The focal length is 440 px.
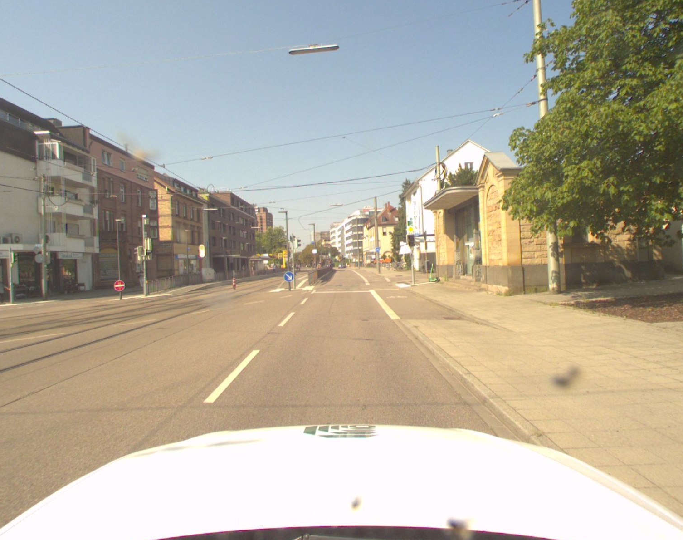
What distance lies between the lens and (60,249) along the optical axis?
108 feet

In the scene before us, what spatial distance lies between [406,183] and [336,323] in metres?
71.3

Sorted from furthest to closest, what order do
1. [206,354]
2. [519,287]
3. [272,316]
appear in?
[519,287], [272,316], [206,354]

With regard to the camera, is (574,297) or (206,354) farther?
(574,297)

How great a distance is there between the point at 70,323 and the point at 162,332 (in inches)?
219

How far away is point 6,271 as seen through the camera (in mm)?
29782

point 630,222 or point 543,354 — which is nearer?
point 543,354

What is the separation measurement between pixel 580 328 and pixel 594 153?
3.68m

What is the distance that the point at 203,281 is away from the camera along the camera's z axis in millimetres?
41400

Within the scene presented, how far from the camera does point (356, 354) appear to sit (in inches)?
295

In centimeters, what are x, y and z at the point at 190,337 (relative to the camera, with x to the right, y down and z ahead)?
(-343, 150, 993)

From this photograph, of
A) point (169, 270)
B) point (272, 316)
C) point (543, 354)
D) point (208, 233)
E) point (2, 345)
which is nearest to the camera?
point (543, 354)

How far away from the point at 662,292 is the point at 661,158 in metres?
6.15

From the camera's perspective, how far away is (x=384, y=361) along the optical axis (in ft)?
23.0

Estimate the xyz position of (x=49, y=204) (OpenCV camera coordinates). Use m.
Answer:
(-22.17, -4.89, 32.78)

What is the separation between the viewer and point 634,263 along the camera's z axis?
15.7 meters

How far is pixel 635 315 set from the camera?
990 centimetres

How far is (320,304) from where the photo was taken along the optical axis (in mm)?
17059

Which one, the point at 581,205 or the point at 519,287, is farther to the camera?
the point at 519,287

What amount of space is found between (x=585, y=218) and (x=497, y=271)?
705 cm

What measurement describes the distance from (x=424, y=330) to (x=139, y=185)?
160ft

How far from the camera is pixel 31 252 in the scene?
3009 centimetres

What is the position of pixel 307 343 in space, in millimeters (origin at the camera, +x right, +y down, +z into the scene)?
(-677, 1410, 8661)
